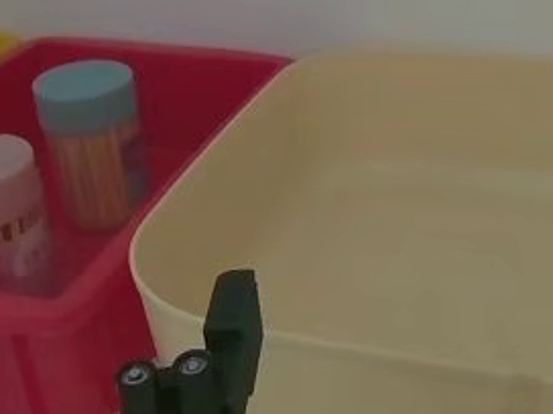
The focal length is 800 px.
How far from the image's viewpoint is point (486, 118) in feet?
1.480

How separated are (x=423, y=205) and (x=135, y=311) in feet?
0.611

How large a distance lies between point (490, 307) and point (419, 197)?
0.099 m

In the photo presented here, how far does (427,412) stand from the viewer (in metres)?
0.239

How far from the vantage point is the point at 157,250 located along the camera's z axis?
31.1cm

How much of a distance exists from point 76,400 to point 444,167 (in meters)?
0.249

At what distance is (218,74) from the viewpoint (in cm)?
50.1

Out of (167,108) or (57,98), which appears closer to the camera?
(57,98)

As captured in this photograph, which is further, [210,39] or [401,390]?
[210,39]

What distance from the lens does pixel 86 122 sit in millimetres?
416

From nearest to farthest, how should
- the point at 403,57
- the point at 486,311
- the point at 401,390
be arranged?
the point at 401,390 < the point at 486,311 < the point at 403,57

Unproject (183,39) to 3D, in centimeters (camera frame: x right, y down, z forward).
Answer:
(-6.1, -11.2, 53.5)

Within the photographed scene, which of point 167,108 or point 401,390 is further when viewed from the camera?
point 167,108

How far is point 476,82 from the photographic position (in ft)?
1.454

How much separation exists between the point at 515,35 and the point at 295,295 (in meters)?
0.194

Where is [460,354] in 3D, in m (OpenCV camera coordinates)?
(0.080, 0.064, 0.349)

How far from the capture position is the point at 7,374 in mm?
320

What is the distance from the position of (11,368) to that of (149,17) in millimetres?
288

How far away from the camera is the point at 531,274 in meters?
0.386

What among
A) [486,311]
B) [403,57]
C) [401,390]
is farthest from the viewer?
[403,57]

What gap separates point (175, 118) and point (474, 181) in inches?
7.65

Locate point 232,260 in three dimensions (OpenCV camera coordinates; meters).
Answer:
(-0.019, 0.024, 0.382)

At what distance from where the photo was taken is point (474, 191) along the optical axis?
17.75 inches
